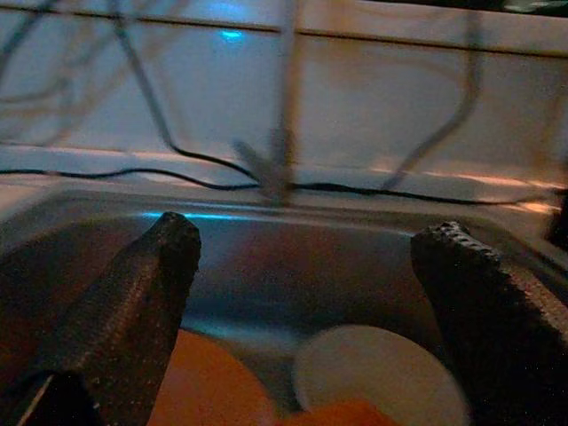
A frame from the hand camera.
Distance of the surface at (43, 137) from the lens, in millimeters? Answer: 459 mm
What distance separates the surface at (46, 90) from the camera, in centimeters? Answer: 42.7 cm
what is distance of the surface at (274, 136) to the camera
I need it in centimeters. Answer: 41.6 cm
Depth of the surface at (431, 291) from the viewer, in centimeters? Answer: 9.1 cm
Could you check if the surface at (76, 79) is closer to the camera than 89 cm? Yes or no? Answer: yes
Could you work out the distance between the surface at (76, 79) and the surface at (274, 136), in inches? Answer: 9.7 in
